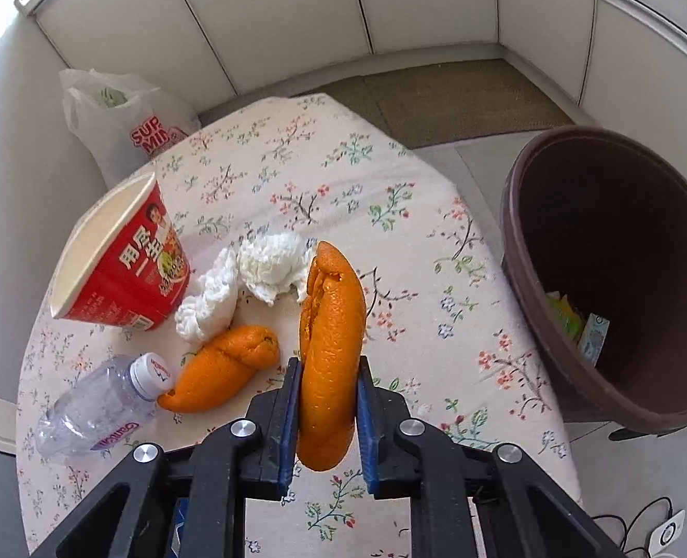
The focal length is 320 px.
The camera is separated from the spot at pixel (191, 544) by 38mm.
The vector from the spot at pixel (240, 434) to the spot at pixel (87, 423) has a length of 207mm.
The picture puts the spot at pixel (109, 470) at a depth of 192mm.
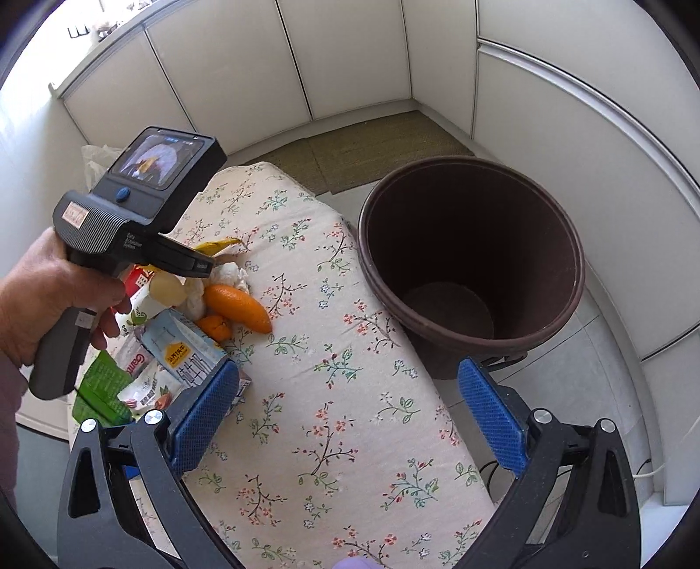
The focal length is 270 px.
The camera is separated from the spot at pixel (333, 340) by 255mm.
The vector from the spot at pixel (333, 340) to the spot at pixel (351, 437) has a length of 93mm.
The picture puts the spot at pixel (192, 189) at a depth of 155mm.
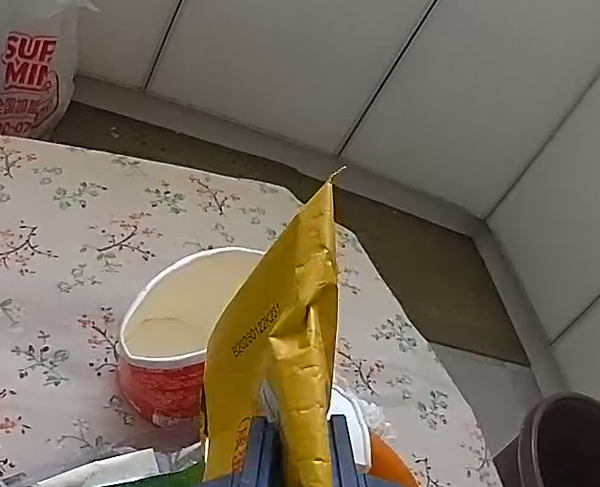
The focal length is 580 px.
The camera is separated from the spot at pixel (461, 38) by 1028mm.
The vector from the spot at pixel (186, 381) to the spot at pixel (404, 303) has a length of 804mm.
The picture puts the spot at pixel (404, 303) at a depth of 1069mm.
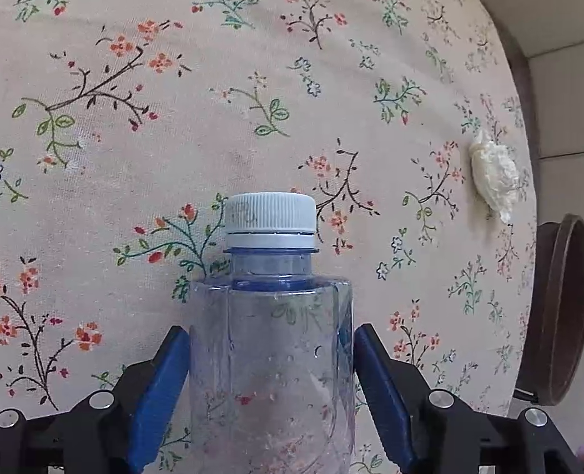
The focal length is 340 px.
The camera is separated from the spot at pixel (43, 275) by 105mm.
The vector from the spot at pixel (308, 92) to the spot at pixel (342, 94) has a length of 23mm.
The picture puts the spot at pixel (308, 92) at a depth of 168mm.
